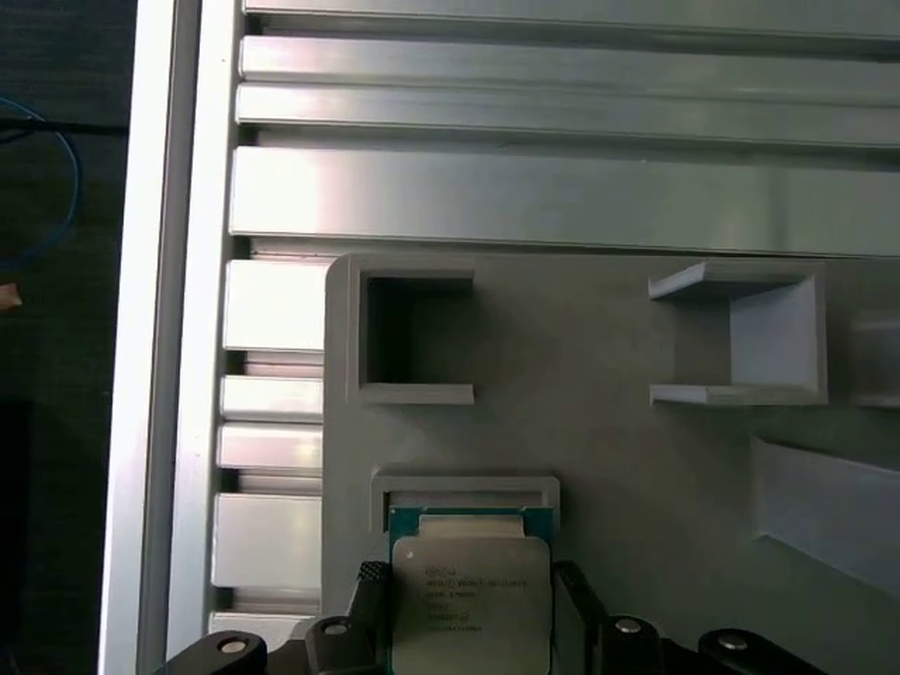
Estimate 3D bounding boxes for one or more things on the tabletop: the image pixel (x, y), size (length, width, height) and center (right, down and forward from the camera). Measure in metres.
gray plastic fixture: [772, 338], [0.038, 0.035, 0.046], [0.081, 0.000, 0.167] m

